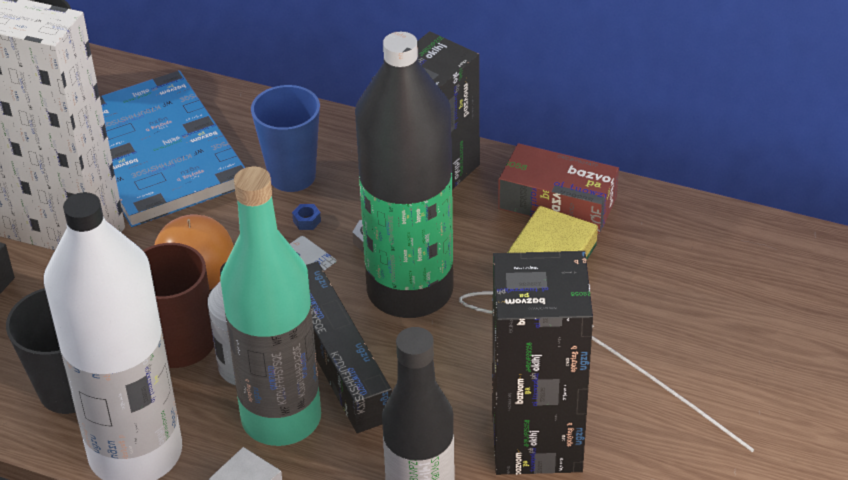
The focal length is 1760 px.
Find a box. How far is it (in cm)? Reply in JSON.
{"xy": [557, 185], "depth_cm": 181.3}
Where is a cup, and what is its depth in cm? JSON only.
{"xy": [288, 135], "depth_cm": 181.1}
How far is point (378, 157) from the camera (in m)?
1.603
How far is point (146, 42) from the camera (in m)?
2.317
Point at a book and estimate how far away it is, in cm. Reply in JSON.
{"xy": [165, 149], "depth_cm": 190.7}
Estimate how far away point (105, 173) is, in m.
1.772
